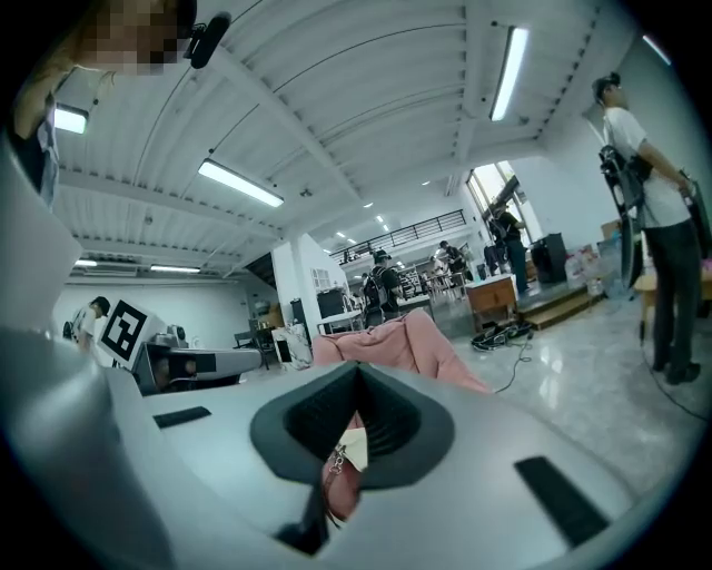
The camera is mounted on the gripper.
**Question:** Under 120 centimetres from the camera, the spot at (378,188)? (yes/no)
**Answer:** No

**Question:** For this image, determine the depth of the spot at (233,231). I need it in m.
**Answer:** Around 2.778 metres.

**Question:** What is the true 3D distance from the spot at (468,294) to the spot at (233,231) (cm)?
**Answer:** 416.1 centimetres or so.

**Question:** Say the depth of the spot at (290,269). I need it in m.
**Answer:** I'd estimate 3.622 metres.

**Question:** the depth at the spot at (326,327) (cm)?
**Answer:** The spot at (326,327) sits about 314.0 centimetres away.

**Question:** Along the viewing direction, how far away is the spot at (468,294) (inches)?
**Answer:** Close to 78.8 inches.

